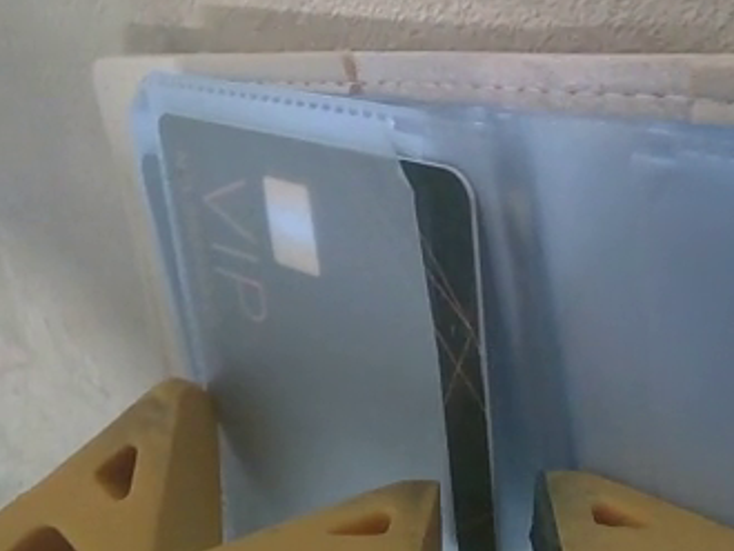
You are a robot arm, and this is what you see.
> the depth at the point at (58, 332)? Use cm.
Estimated at 22.1 centimeters.
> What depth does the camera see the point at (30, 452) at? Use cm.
28.3 centimeters from the camera.
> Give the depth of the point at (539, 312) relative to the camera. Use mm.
About 84 millimeters from the camera.
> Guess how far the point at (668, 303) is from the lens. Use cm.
The point at (668, 303) sits about 7.3 centimeters away.
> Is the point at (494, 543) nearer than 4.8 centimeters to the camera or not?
No
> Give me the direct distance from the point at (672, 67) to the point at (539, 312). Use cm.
Looks like 2.7 centimeters.
